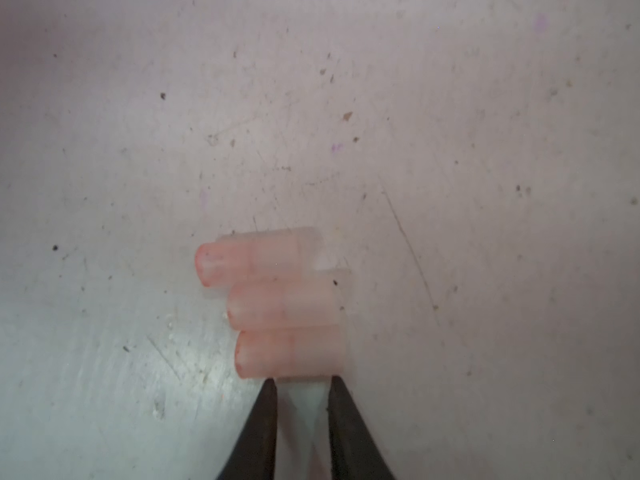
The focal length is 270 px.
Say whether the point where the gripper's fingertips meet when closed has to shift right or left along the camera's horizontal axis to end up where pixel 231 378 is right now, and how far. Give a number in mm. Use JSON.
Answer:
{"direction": "left", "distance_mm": 24}

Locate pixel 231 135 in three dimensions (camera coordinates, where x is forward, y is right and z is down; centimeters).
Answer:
(10.6, -3.7, -4.0)

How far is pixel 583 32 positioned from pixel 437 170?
0.07m

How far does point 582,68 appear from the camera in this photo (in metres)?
0.11

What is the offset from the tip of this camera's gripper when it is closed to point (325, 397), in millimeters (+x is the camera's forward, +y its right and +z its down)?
(4, 11, 3)

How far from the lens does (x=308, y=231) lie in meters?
0.10

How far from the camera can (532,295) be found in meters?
0.10

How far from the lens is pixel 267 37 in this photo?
0.362 feet

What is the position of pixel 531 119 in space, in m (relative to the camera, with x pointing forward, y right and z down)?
(0.106, 0.078, -0.042)

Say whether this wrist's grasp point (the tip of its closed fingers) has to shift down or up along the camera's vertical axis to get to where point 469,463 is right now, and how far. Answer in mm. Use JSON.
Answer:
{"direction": "down", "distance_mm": 21}

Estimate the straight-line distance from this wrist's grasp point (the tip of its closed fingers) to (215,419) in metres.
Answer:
0.03

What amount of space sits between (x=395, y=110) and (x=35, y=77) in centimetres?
15.9

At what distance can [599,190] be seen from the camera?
4.09 inches

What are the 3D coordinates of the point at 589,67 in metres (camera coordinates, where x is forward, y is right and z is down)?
(0.108, 0.098, -0.059)

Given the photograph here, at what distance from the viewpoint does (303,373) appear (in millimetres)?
97

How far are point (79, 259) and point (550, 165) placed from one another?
18.5 cm

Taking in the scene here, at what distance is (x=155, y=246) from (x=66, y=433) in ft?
0.25

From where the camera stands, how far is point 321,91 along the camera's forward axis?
0.354ft

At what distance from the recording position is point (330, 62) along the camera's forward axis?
109 mm

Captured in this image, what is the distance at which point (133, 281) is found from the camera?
102 millimetres

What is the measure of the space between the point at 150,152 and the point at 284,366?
0.10 meters

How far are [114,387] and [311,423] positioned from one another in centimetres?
7.7
